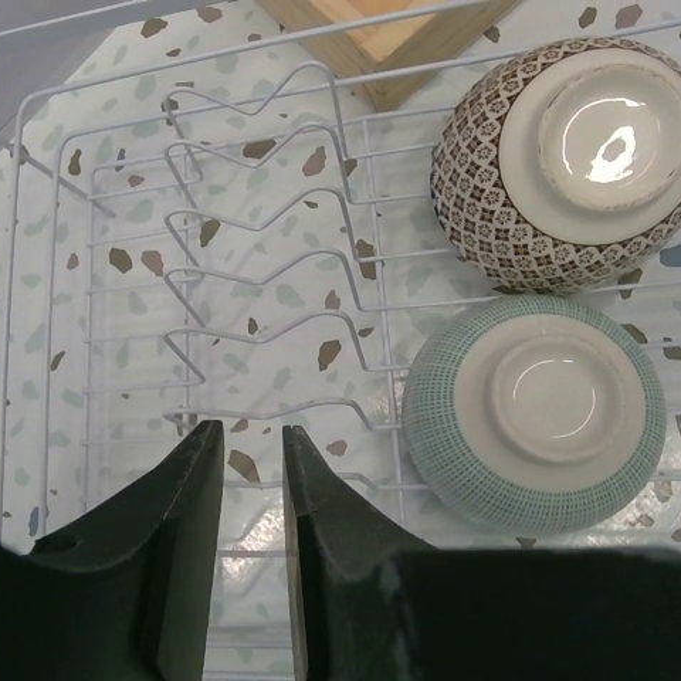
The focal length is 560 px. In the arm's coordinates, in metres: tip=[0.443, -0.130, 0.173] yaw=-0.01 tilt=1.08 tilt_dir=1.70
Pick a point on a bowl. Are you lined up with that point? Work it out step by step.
Bowl: at (572, 162)
Spot straight below the gripper: (339, 451)
Error right in the picture: about 0.105 m
Error up in the picture: about 0.104 m
Picture right, in the arm's axes = (cos(yaw), sin(yaw)) = (cos(-0.01), sin(-0.01)) = (1.000, -0.010)
Picture up, in the arm's axes = (-sin(yaw), cos(yaw)) = (0.010, 1.000)
Move = error right * picture right + error up * picture up = 0.105 * (1.000, -0.010) + 0.104 * (0.010, 1.000) = (0.106, 0.103) m
Target = tip + move = (0.443, -0.130) + (0.106, 0.103) = (0.549, -0.027) m
Length of the move = sqrt(0.106^2 + 0.103^2) = 0.148 m
Lined up (within 0.02 m)? 0.148 >= 0.02, so no
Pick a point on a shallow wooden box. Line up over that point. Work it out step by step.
Shallow wooden box: at (430, 39)
Spot straight below the gripper: (339, 451)
Error right in the picture: about 0.060 m
Error up in the picture: about 0.216 m
Picture right, in the arm's axes = (cos(yaw), sin(yaw)) = (cos(-0.01), sin(-0.01)) = (1.000, -0.010)
Picture up, in the arm's axes = (-sin(yaw), cos(yaw)) = (0.010, 1.000)
Move = error right * picture right + error up * picture up = 0.060 * (1.000, -0.010) + 0.216 * (0.010, 1.000) = (0.062, 0.215) m
Target = tip + move = (0.443, -0.130) + (0.062, 0.215) = (0.505, 0.085) m
Length of the move = sqrt(0.062^2 + 0.215^2) = 0.224 m
Lined up before moving (within 0.02 m)? 0.224 >= 0.02, so no
